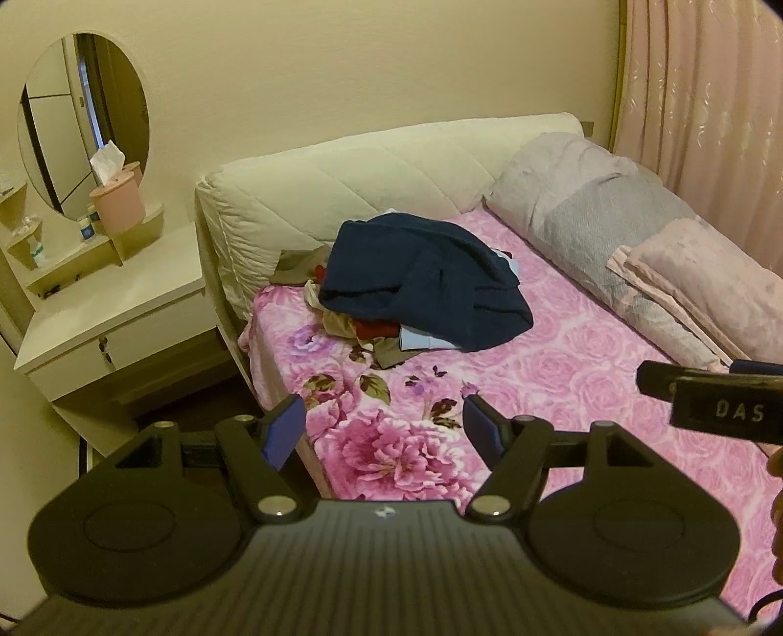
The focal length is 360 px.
Between the white dresser and the cream headboard, the one that lies farther from the camera is the cream headboard.
At full length, the dark navy garment measures close to 0.441 meters.
Measured from the camera, the pink floral bed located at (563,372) is 0.648 meters away.
The distance from the camera to the dark navy garment comes out to 0.715 meters.
The pink floral bed and the white dresser located at (113,312) are 0.980 meters apart.
